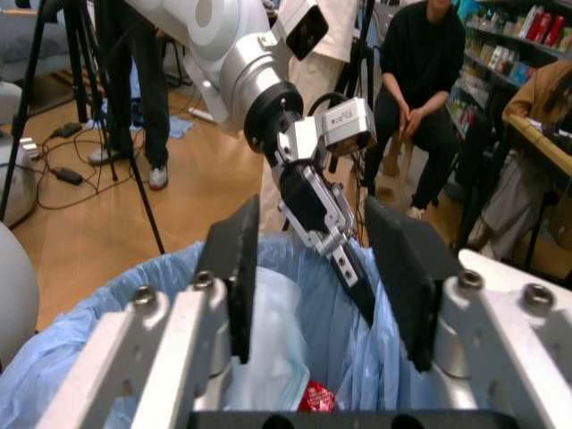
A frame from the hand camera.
Taking depth into account, what's the distance between the point at (164, 129) and the point at (555, 79)? Tell me briefly. Estimated: 7.3 feet.
What distance is there between the point at (558, 251) and the point at (75, 165)? Tell me briefly. Approximately 12.0 feet.
How far is the point at (555, 79) from where the picture was taken? Tell me briefly. 5.0 feet from the camera.
Which one's nearer, the point at (76, 212) or the point at (187, 112)? Answer in a sentence. It looks like the point at (76, 212) is nearer.
how far is it the point at (187, 112) to the point at (76, 212)
Answer in a sentence. My estimate is 4.8 feet.
